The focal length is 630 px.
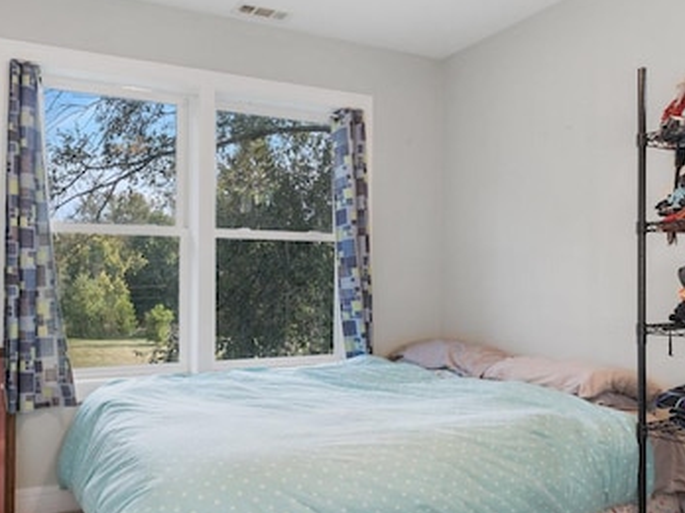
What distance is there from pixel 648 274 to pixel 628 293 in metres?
0.13

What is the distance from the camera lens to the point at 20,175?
2.93 metres

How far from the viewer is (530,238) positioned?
367 cm

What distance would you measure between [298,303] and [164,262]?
901 mm

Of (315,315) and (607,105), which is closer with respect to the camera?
(607,105)

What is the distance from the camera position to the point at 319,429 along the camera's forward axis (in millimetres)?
2135

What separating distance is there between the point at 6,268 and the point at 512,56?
299 cm

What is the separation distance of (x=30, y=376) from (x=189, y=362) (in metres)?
0.90

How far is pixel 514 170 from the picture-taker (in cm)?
380

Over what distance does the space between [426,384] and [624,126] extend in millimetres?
1531

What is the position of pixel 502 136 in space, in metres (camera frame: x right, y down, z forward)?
(0.92, -0.69, 3.89)

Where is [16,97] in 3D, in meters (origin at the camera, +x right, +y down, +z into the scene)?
(-1.57, -0.76, 2.94)

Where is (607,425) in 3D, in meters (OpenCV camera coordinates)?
(0.97, 0.64, 2.43)

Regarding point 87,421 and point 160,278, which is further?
point 160,278

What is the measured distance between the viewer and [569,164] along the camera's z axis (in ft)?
11.3

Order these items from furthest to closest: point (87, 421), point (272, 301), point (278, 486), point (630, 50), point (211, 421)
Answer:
point (272, 301) > point (630, 50) > point (87, 421) > point (211, 421) > point (278, 486)

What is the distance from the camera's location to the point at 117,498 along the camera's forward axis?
170 centimetres

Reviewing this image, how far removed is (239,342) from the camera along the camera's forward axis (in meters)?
3.69

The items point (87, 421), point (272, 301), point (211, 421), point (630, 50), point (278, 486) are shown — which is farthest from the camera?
point (272, 301)

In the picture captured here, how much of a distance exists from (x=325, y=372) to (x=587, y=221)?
1.52m

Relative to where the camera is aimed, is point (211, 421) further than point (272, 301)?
No

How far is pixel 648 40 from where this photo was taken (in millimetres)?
3112

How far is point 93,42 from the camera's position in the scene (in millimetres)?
3221
